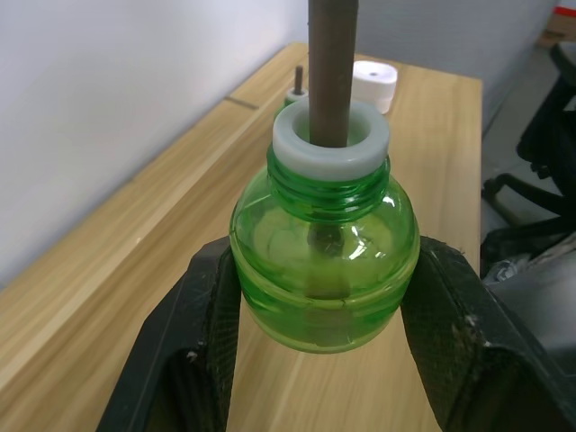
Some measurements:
The depth at the point at [297, 246] is 2.7 inches.
Measured from the camera, the closer of the point at [482, 318] and the point at [24, 347] is the point at [482, 318].
The distance between the lens and the point at [119, 248] is 9.7 inches.
Between the point at [274, 196] and the point at [85, 355], the lens is nearest to the point at [274, 196].
The point at [274, 171] lies at roughly 2.6 inches from the camera.
The actual distance between the point at [119, 248] and the point at [297, 246] is close to 8.5 inches.
